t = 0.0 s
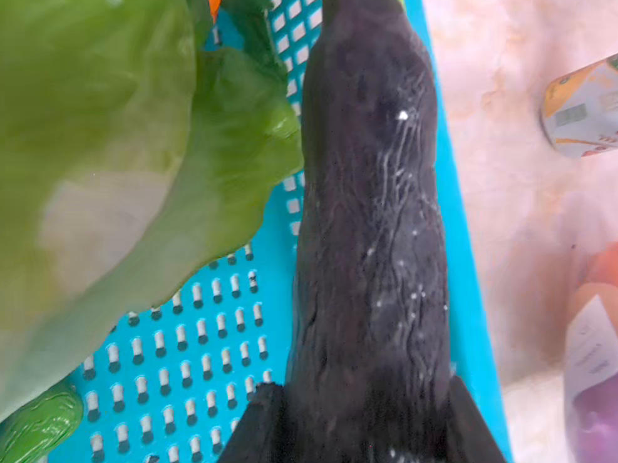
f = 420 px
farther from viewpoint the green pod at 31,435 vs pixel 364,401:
the green pod at 31,435
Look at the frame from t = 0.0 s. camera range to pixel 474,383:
14.2 centimeters
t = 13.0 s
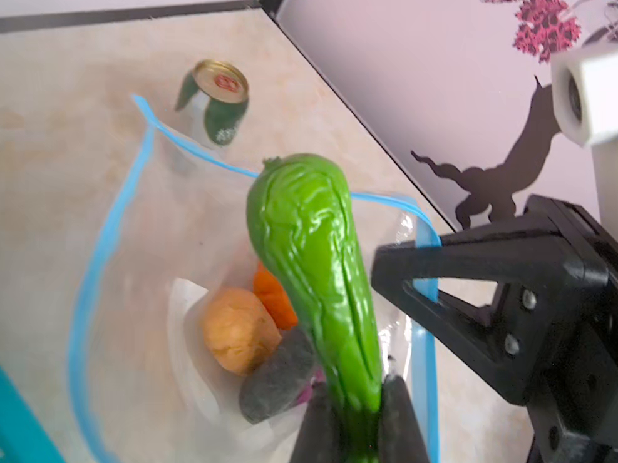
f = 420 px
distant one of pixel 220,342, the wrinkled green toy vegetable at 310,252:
pixel 220,342
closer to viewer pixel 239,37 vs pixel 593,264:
pixel 593,264
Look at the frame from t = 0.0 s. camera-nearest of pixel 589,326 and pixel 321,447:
pixel 321,447
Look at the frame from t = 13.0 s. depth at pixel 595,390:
14.7 centimeters
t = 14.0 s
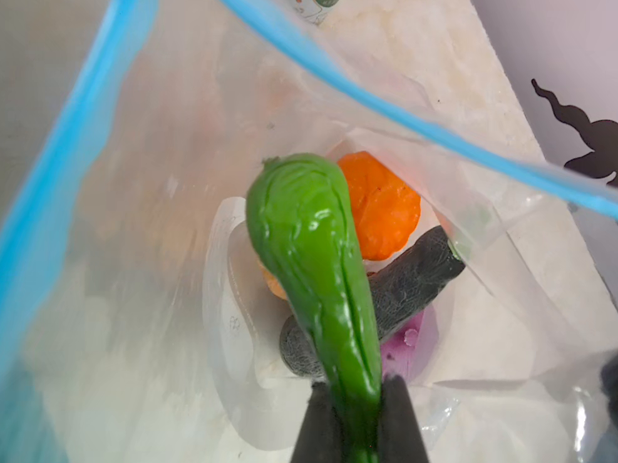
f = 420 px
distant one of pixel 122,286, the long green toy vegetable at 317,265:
pixel 122,286
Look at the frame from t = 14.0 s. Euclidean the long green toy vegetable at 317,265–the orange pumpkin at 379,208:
21.3 centimeters
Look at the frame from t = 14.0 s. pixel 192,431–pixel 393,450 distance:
23.0 centimeters
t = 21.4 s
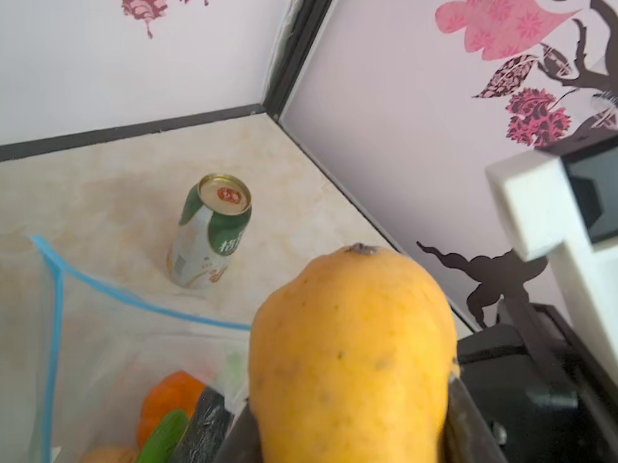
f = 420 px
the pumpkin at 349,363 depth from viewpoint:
7.4 centimeters
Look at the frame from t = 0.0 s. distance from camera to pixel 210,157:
13.1 centimeters
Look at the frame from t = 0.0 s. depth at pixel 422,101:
8.2 centimeters
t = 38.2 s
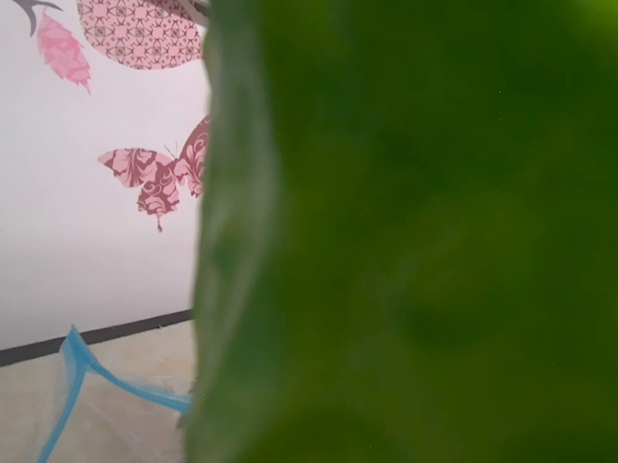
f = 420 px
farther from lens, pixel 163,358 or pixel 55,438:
pixel 163,358
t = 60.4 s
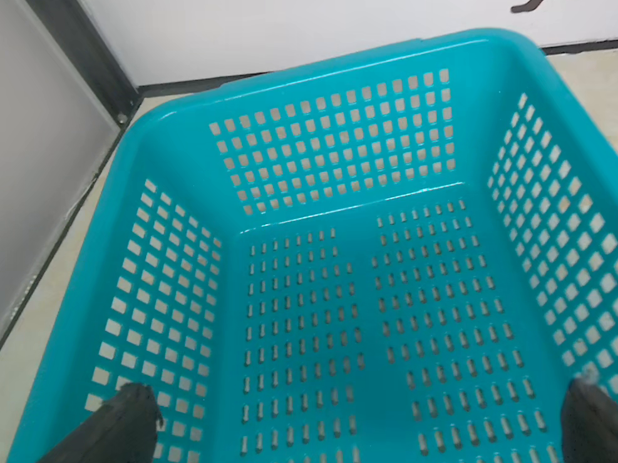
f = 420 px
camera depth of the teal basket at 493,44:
24.1 centimeters
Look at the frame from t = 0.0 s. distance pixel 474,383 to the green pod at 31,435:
15.6 centimeters
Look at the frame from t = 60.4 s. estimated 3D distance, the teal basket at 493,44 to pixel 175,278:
23.9 centimeters
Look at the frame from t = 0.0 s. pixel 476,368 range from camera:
14.2 centimeters
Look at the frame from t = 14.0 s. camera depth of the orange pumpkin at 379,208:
29.1 centimeters
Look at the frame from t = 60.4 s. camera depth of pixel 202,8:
42.8 centimeters
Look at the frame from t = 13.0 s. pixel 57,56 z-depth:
47.1 centimeters
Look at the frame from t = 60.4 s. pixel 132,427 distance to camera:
9.8 centimeters
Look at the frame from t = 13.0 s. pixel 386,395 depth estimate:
8.9 centimeters
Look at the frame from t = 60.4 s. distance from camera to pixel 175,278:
27.0 centimeters
